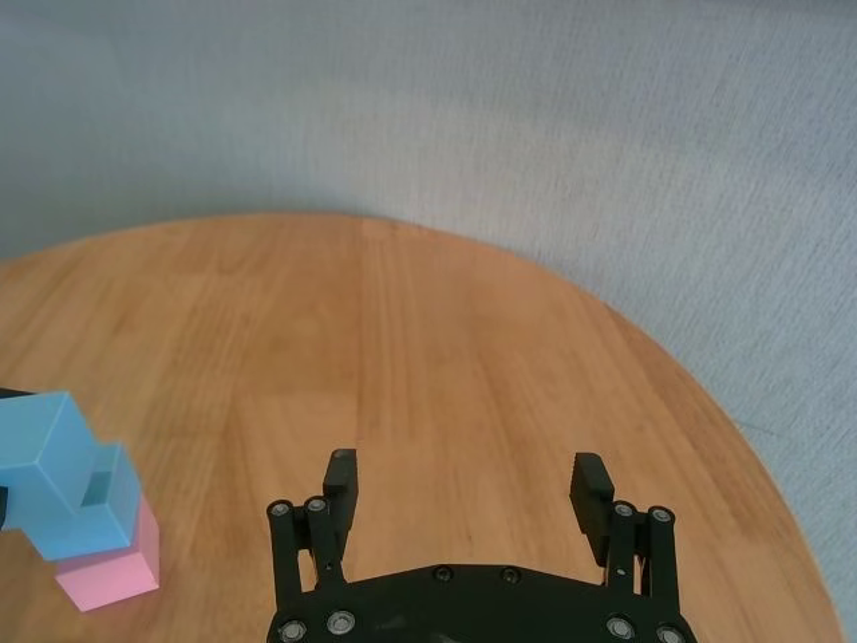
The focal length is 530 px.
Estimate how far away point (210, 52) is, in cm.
49.9
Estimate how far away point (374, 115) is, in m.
0.469
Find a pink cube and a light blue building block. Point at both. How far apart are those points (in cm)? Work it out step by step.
Pink cube: at (99, 579), depth ~ 20.8 cm
Light blue building block: at (48, 449), depth ~ 16.1 cm
Offset in the image plane ~ 6.5 cm
Depth offset = 20.8 - 16.1 = 4.7 cm
Distance = sqrt(offset in the image plane**2 + depth offset**2) = sqrt(6.5**2 + 4.7**2) = 8.0 cm
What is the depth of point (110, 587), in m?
0.214
